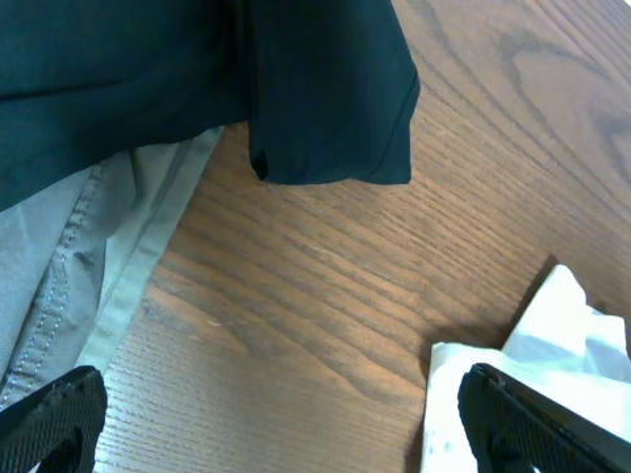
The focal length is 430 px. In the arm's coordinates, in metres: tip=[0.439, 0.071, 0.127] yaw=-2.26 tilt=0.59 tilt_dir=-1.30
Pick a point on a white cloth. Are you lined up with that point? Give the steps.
White cloth: at (563, 355)
Going straight down, the gripper lands at: (190, 305)
Error right in the image ≈ 0.255 m
Error up in the image ≈ -0.044 m
Image right, in the arm's axes = (cos(yaw), sin(yaw)) = (cos(-2.26), sin(-2.26)) = (-0.636, -0.772)
Image up, in the arm's axes = (-sin(yaw), cos(yaw)) = (0.772, -0.636)
Move = error right × image right + error up × image up = 0.255 × (-0.636, -0.772) + (-0.044) × (0.772, -0.636) = (-0.196, -0.169) m
New position = tip + move = (0.439, 0.071) + (-0.196, -0.169) = (0.243, -0.098) m
Distance to move = √((-0.196)² + (-0.169)²) = 0.259 m
Lined up (within 0.02 m)? 0.259 ≥ 0.02, so no
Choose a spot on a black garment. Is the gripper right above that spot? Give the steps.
Black garment: at (16, 87)
Going straight down, the gripper lands at: (190, 305)
Error right in the image ≈ -0.072 m
Error up in the image ≈ 0.090 m
Image right, in the arm's axes = (cos(yaw), sin(yaw)) = (cos(-2.26), sin(-2.26)) = (-0.636, -0.772)
Image up, in the arm's axes = (-sin(yaw), cos(yaw)) = (0.772, -0.636)
Move = error right × image right + error up × image up = -0.072 × (-0.636, -0.772) + 0.090 × (0.772, -0.636) = (0.115, -0.002) m
New position = tip + move = (0.439, 0.071) + (0.115, -0.002) = (0.554, 0.069) m
Distance to move = √(0.115² + (-0.002)²) = 0.115 m
Lined up (within 0.02 m)? 0.115 ≥ 0.02, so no
